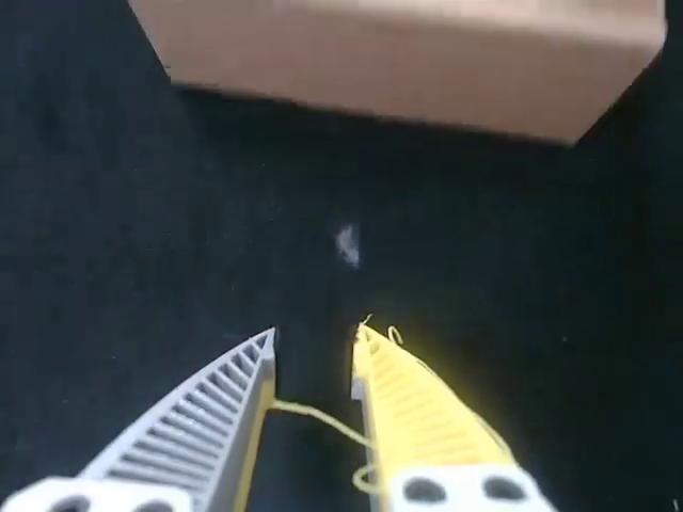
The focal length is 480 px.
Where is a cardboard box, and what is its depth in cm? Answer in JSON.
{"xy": [535, 68], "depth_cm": 16.3}
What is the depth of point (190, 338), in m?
0.181
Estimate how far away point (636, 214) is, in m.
0.185
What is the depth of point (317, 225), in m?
0.191
